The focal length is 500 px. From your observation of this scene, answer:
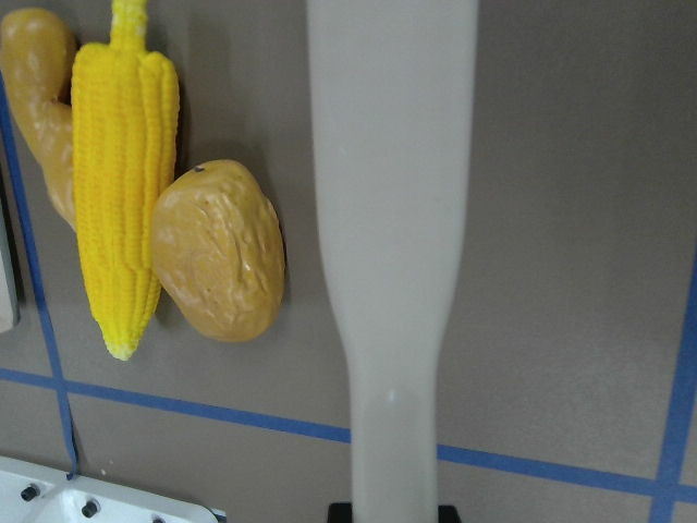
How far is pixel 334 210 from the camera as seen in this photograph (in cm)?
11.1

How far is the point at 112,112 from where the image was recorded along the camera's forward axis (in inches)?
9.47

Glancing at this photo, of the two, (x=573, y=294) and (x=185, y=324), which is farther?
(x=185, y=324)

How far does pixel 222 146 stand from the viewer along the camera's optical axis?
274 millimetres

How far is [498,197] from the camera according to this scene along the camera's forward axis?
9.30 inches

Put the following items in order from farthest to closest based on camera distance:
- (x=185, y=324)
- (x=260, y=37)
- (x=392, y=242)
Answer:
(x=185, y=324) → (x=260, y=37) → (x=392, y=242)

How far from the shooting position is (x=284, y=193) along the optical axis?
0.886ft

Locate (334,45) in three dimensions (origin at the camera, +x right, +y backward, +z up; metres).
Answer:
(-0.003, -0.104, 0.044)

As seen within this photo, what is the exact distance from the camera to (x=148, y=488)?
1.219ft

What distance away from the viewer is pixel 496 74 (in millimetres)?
222

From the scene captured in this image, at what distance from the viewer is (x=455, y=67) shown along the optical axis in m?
0.105

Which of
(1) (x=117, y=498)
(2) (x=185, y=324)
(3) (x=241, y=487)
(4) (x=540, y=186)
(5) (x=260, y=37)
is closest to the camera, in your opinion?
(4) (x=540, y=186)

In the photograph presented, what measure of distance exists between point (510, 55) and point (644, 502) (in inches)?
9.09

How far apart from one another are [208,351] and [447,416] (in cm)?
15.1

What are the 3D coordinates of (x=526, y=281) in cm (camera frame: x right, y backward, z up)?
(8.5, -24.3, -1.0)

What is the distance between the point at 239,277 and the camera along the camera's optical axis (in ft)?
0.779

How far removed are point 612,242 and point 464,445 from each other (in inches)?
5.26

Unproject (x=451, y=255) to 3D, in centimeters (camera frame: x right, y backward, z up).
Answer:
(2.3, -11.4, 0.1)

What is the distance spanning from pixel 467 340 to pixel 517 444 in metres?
0.064

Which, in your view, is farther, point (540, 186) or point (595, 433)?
point (595, 433)

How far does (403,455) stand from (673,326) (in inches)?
6.86

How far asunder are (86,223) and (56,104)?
0.076 meters

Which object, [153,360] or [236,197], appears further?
[153,360]
